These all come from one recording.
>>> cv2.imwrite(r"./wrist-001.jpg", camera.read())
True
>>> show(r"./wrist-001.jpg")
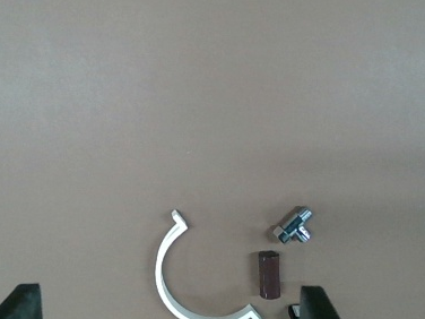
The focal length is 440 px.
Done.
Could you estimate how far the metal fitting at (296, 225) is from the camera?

Looks like 617 mm.

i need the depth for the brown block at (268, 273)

About 621 mm.

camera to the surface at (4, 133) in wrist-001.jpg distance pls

Estimated at 594 mm.

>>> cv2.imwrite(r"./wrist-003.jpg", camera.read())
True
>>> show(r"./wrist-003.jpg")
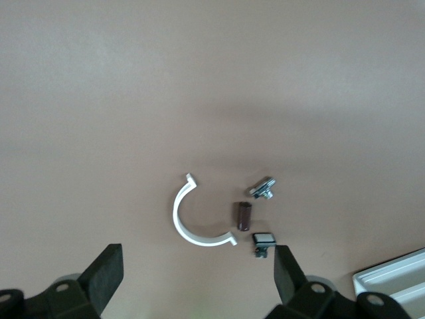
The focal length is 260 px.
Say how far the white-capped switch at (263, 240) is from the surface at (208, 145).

I get 259 mm.

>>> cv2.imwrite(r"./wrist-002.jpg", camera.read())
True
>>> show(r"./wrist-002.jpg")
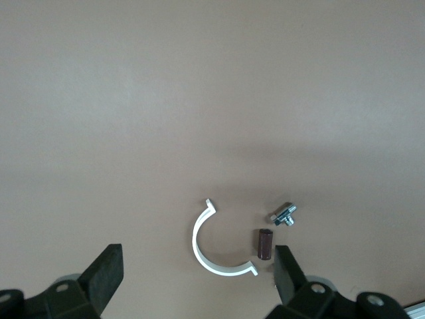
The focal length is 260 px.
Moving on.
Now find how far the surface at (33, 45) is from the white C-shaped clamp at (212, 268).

Around 578 mm.

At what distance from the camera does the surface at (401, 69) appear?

Its depth is about 536 mm.

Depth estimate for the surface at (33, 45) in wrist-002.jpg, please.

493 mm or so.

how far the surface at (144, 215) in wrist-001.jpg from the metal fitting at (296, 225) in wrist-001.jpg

214 mm

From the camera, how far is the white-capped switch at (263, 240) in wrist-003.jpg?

That's 601 mm.

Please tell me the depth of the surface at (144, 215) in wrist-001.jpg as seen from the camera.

It's 619 mm away.

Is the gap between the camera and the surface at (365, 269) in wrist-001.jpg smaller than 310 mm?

no

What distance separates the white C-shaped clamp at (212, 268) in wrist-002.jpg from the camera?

Roughly 563 mm.

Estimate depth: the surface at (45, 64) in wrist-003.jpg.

Roughly 465 mm from the viewpoint.

